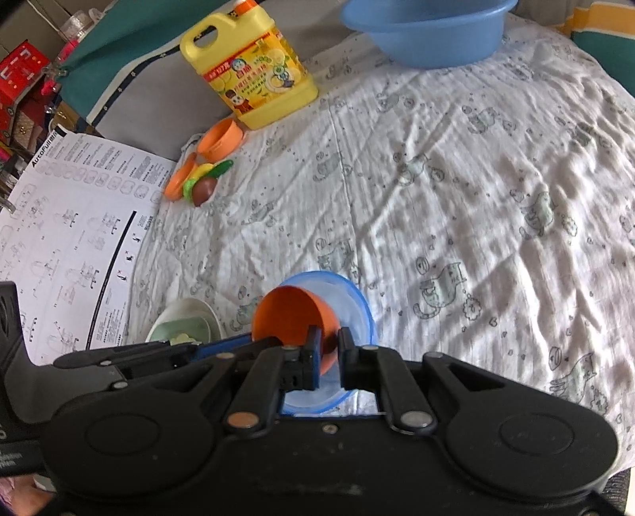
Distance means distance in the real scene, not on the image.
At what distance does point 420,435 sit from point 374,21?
1.802ft

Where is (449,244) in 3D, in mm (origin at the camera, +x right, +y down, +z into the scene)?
(97, -14, 222)

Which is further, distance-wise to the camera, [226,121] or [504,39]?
[226,121]

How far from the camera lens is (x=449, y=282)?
207 millimetres

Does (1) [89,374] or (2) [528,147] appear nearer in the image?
(1) [89,374]

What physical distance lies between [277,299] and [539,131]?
28.7 cm

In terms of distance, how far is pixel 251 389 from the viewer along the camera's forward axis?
6.7cm

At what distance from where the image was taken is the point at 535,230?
0.18 m

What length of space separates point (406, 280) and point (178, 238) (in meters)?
0.39

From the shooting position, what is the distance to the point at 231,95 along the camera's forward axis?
1.373 feet

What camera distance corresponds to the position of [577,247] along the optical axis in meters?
0.16

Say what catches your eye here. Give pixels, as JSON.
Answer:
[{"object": "instruction sheet", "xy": [60, 222]}]

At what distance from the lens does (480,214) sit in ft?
0.71

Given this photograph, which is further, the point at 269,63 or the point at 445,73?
the point at 269,63

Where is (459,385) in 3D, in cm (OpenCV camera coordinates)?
(3.4, 3.2, 6.7)

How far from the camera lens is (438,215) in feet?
0.78

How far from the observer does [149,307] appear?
0.41 metres

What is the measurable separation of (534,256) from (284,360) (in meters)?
0.19
